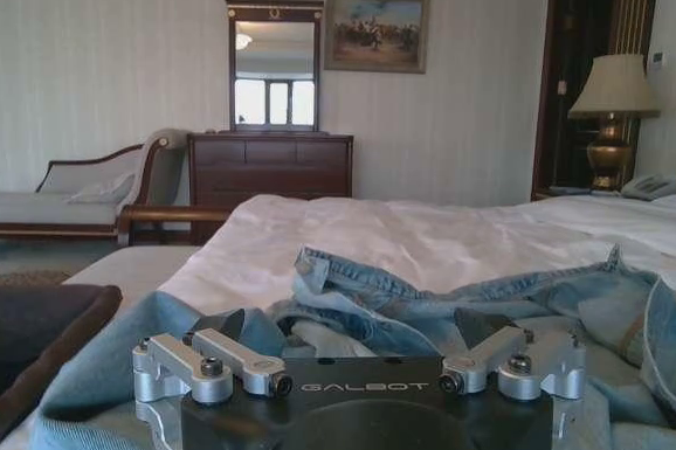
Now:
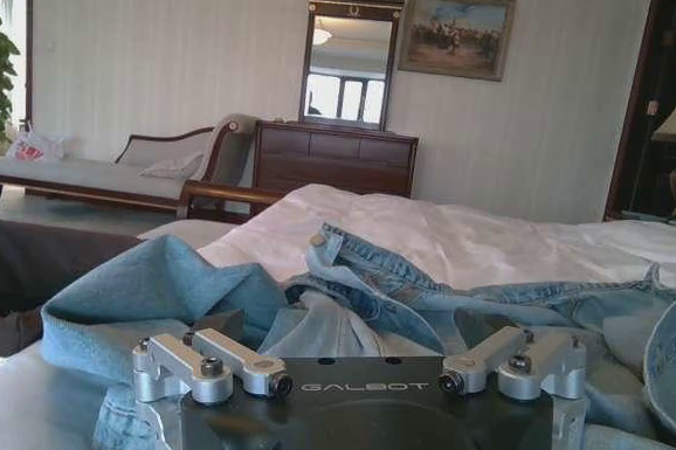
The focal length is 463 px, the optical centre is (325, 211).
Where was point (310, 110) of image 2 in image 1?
[240, 117]
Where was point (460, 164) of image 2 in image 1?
[394, 157]
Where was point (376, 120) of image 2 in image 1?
[308, 122]
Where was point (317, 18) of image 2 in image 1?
[238, 23]
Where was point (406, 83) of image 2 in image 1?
[334, 82]
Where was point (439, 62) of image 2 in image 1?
[363, 59]
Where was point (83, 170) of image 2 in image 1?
[0, 204]
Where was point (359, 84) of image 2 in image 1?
[284, 86]
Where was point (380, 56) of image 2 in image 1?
[303, 57]
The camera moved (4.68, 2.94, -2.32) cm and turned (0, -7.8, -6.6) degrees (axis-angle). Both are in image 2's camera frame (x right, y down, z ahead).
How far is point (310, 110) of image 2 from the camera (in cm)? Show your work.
Same point in image 1: (240, 117)
Lens distortion: small
Corrected for the turn = (240, 117) rotated by (0, 7.8, 6.6) degrees = (315, 113)
Disparity in x = 315 - 310 = 5 px, too small to triangulate
Depth ~ 369.2 cm
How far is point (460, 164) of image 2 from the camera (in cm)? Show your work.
Same point in image 1: (394, 157)
Lens distortion: small
Corrected for the turn = (394, 157) rotated by (0, 7.8, 6.6) degrees = (466, 168)
Disparity in x = 466 - 460 = 6 px, too small to triangulate
Depth ~ 367.2 cm
